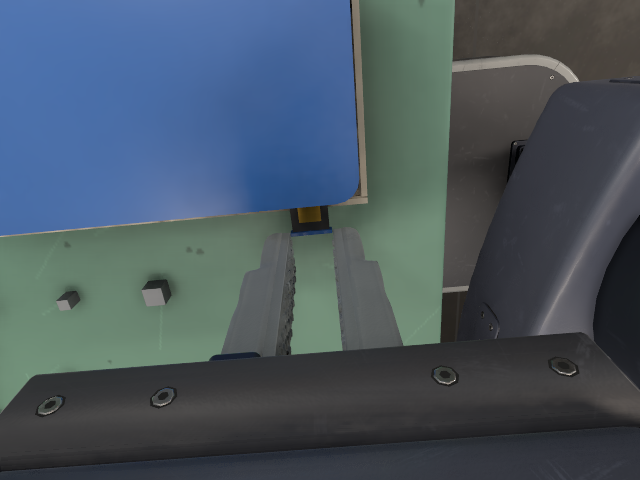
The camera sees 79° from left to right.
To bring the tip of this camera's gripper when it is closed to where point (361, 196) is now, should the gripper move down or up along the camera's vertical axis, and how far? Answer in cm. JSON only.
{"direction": "up", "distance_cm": 2.2}

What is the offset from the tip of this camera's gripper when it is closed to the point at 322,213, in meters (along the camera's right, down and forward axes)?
(0.004, -0.015, -0.010)

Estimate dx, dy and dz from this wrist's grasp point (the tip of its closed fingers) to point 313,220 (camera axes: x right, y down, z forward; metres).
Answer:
(0.000, -0.013, -0.009)

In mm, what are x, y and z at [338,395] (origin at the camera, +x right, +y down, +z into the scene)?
(3, 27, 66)

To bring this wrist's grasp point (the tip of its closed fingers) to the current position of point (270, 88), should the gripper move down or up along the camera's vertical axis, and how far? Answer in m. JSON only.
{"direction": "up", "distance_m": 0.055}

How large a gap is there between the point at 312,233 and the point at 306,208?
0.42 inches

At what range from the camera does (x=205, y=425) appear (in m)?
0.063

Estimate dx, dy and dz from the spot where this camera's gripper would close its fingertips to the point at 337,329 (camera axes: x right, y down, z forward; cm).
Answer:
(1.2, 4.4, 4.6)

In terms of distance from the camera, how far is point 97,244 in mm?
187

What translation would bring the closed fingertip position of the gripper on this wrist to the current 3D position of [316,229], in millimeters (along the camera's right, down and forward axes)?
(1, -9, -7)

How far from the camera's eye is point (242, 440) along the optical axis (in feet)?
0.198

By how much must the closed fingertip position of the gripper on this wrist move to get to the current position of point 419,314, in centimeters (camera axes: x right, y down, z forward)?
(5.6, 3.5, 4.3)

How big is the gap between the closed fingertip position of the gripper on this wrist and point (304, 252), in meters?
0.027

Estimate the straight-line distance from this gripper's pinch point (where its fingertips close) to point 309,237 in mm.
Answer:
24

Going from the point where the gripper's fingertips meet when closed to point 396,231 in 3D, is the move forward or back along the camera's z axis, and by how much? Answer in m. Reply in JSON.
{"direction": "forward", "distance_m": 0.023}

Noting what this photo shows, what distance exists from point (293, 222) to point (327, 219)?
0.014 metres

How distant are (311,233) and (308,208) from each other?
1.0 centimetres

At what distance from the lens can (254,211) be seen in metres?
0.146

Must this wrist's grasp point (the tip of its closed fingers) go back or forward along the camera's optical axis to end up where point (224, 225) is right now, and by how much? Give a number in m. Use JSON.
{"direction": "forward", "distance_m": 0.020}

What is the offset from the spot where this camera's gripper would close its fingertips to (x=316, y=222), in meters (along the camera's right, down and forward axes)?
(0.001, -0.012, -0.009)
